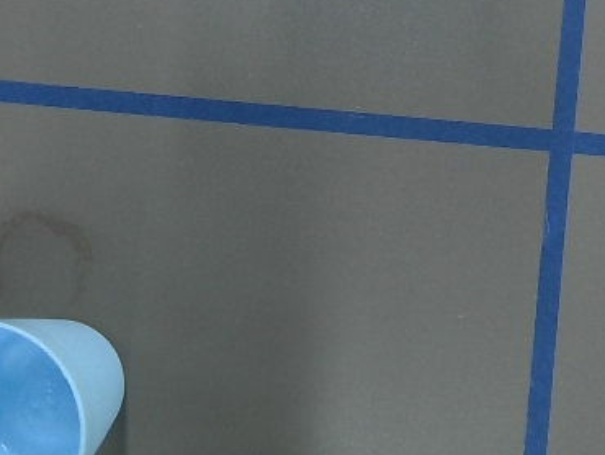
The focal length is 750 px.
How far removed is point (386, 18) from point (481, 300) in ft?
0.442

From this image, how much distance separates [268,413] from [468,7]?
0.672ft

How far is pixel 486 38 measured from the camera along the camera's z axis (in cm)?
33.7

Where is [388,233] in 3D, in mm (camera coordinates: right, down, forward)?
(39, 3, 341)

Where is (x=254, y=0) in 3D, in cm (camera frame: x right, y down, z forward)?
(-2.2, -10.4, 34.2)

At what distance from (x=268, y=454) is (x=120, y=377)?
0.075 meters

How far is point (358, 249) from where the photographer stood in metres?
0.342

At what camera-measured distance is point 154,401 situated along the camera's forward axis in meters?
0.348

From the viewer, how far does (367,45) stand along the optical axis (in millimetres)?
340

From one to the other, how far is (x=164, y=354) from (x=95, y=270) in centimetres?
4.9

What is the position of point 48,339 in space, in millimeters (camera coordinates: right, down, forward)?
(-91, 40, 277)

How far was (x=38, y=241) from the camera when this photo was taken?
1.143 ft

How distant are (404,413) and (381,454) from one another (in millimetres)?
21

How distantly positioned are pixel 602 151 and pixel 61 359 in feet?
0.799

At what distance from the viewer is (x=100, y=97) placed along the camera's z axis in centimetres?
34.6

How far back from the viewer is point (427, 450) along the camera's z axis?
0.342 meters

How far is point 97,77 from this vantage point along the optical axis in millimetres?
346

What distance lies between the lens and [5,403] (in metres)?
0.340
